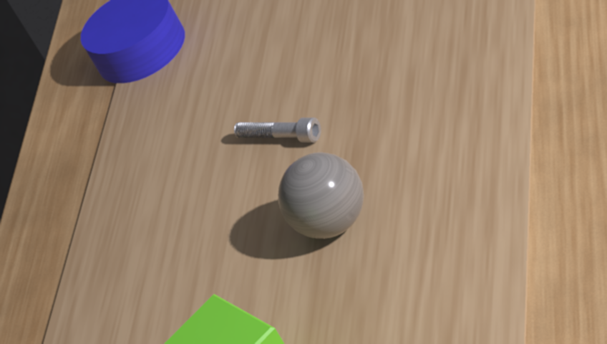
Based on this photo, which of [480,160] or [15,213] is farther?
[15,213]

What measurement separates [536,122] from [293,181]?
120 mm

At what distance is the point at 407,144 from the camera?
2.804 feet

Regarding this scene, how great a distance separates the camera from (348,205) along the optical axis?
806mm

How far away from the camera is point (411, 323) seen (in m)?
0.769

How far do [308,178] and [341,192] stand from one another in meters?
0.016

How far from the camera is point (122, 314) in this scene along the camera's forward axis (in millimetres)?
847

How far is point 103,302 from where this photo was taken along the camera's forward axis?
0.858m

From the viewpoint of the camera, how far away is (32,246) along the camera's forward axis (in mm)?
915

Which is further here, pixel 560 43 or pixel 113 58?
pixel 113 58

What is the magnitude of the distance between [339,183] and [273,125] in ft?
0.313

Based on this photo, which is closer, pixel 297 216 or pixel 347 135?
pixel 297 216

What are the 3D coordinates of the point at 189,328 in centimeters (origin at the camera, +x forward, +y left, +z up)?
(75.3, 4.9, -6.6)

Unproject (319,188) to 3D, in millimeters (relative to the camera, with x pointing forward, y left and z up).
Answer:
(801, -7, -8)

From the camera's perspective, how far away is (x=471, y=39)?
2.932 feet

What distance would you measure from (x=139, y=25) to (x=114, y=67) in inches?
1.08

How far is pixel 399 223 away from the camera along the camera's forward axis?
81.7 centimetres
